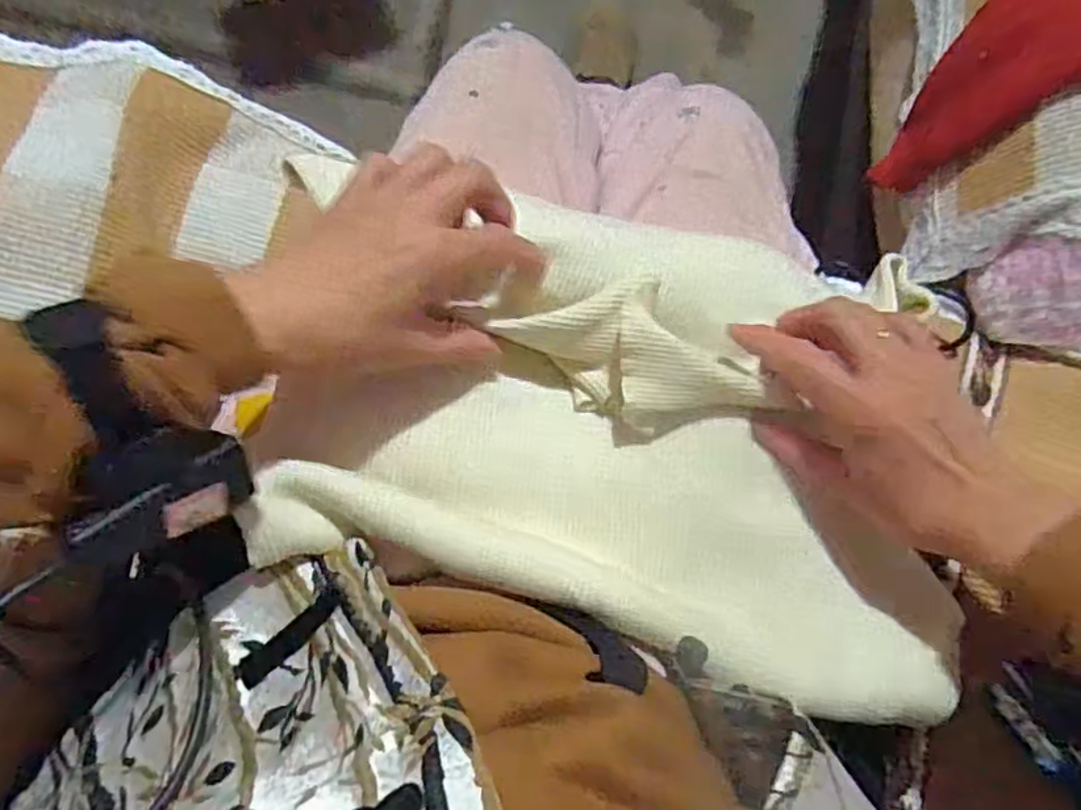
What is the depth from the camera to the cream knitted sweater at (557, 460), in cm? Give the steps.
Opposite edges: (252, 436), (964, 624)
Real size parallel to the image plane ≈ 36.9 cm
Apparent size = √((964 − 252)² + (624 − 436)²) = 736 px
Focal length ≈ 780 px
Distance = focal length × real size / apparent size = 780 × 36.9 / 736 = 39.1 cm
